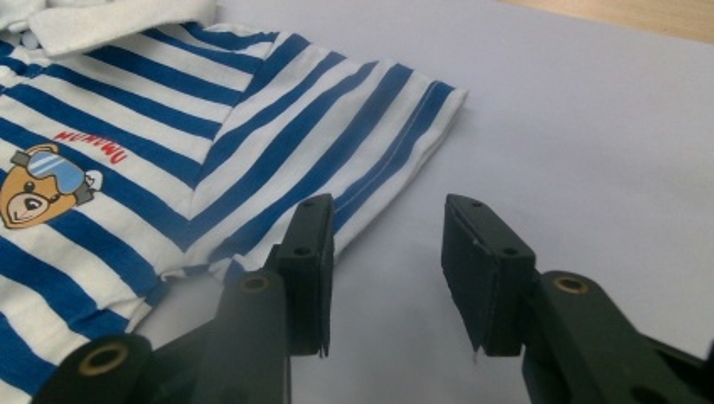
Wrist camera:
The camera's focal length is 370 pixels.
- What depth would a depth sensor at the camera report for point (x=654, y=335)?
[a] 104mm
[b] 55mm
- a
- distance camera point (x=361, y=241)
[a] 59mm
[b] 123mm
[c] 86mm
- b
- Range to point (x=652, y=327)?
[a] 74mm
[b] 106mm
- b
